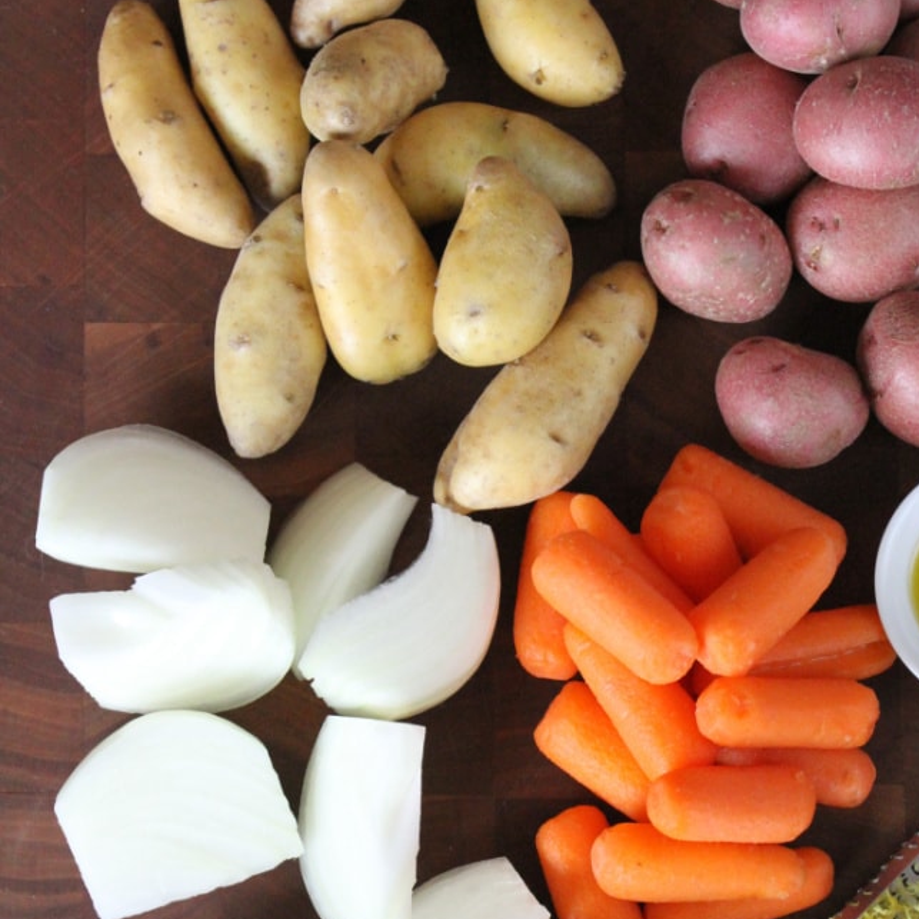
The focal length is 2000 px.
The camera sees pixel x=651, y=66 at a depth of 600 mm.
The z-distance from the camera to the orange baby carrot at x=689, y=866 is 570 mm.
The white onion piece at x=173, y=812 has a depth from the camera of 572 mm.
The actual distance between the white onion piece at x=173, y=812 and the orange baby carrot at x=689, y=866 is close to 148 mm.
The 3D distance between the yellow potato at x=243, y=70 and pixel x=651, y=66 comes to 121 mm.
